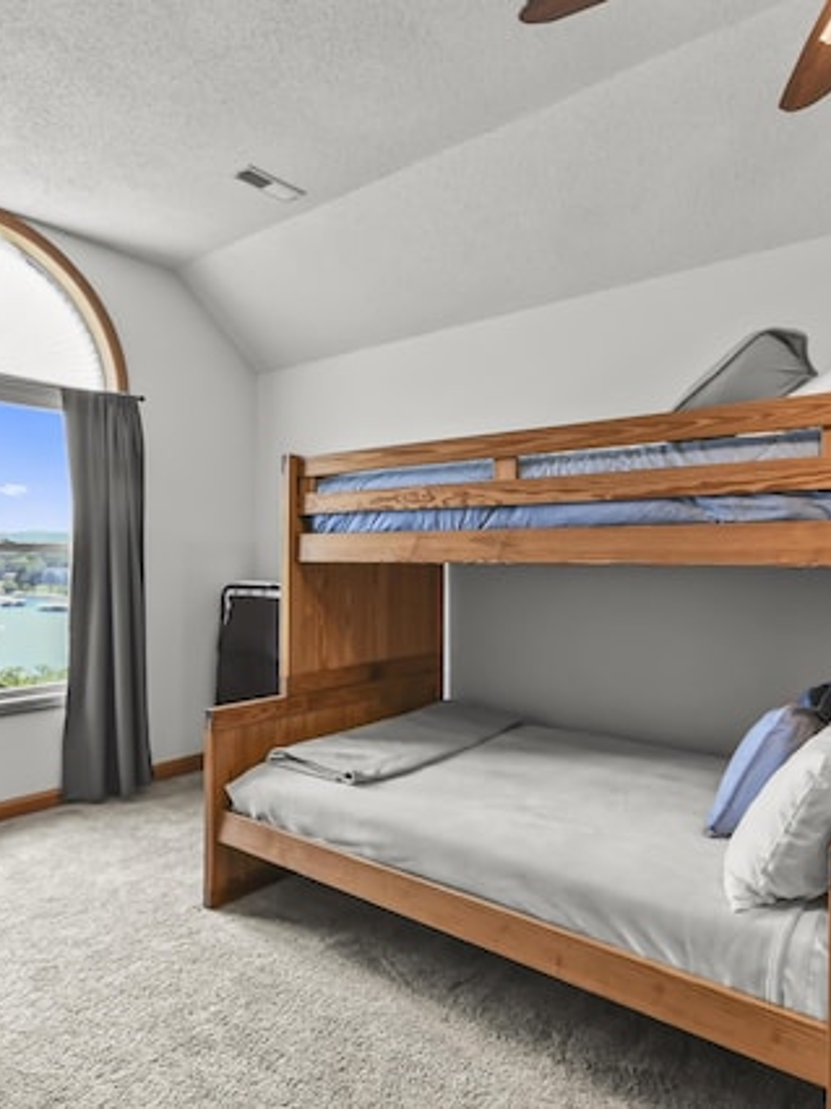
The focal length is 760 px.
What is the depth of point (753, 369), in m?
2.129
